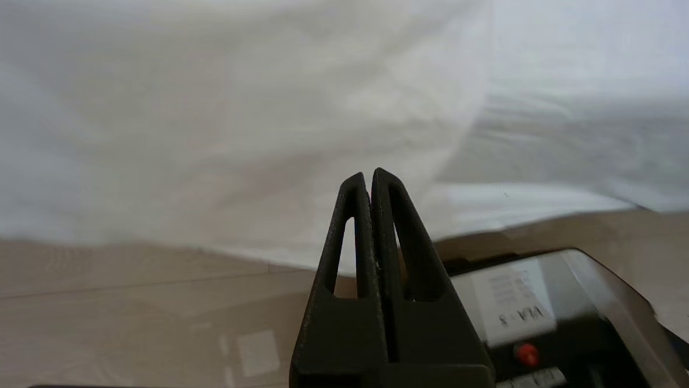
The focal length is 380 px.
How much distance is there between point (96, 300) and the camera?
65.4 centimetres

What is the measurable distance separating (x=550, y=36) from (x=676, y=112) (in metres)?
0.13

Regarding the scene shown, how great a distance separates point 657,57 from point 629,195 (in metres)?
0.28

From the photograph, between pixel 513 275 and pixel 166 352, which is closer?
pixel 513 275

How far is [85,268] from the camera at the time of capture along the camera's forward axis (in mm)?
658

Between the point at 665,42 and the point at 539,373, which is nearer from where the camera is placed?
the point at 665,42

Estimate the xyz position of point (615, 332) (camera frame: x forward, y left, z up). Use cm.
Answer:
(51.2, -36.7, -18.7)

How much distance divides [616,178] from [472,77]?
317 mm

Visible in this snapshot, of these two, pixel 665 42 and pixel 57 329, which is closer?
pixel 665 42

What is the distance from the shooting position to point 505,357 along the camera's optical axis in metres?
0.49

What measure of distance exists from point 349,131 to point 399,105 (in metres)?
0.03

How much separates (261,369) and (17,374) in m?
0.41

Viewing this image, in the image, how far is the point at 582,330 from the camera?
509 millimetres

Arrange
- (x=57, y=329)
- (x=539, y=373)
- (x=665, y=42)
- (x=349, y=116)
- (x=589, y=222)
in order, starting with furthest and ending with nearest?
(x=589, y=222) → (x=57, y=329) → (x=539, y=373) → (x=665, y=42) → (x=349, y=116)

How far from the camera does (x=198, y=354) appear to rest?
2.186 ft

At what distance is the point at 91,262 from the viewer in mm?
661

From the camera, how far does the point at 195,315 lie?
2.214 ft

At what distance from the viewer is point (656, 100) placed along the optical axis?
253mm

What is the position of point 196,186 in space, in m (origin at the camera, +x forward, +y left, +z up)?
(0.176, 0.069, 0.004)

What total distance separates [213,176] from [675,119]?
32.7 centimetres

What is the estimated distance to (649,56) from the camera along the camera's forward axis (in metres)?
0.23

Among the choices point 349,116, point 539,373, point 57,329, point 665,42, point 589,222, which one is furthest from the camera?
point 589,222

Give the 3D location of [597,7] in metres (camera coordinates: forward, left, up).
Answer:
(0.223, -0.147, 0.108)
